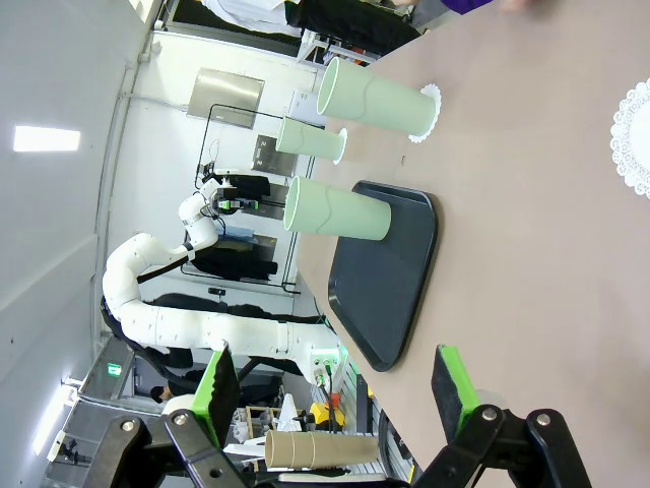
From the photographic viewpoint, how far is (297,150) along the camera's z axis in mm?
874

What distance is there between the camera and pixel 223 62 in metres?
3.794

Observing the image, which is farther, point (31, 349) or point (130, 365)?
point (130, 365)

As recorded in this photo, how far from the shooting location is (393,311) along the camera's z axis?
52.6 cm

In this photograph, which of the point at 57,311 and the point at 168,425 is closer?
the point at 168,425

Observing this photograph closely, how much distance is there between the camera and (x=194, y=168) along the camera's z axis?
12.913 feet

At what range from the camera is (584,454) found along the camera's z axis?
0.655 ft

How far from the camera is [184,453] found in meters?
0.074

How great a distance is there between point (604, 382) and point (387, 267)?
38.6cm

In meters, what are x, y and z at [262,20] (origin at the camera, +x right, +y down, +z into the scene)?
(-0.460, -1.598, 2.159)

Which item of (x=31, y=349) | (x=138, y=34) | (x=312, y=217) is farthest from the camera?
(x=138, y=34)

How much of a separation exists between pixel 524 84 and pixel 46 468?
4036 mm

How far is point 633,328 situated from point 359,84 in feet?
1.362

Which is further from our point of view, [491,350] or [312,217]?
[312,217]

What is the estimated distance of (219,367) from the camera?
0.119 meters

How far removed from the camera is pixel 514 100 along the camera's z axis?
338 mm

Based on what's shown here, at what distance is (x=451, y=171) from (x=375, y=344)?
288mm

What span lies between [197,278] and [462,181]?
164.05 inches

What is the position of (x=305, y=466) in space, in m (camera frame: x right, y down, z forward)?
(-0.052, 0.453, 0.696)

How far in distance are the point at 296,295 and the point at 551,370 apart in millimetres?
4336

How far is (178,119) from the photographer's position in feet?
12.410

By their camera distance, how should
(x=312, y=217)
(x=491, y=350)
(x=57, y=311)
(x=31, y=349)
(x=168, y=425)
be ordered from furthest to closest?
(x=57, y=311) > (x=31, y=349) > (x=312, y=217) > (x=491, y=350) > (x=168, y=425)

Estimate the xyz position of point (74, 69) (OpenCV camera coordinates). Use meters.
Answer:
(-2.057, -1.483, 2.200)
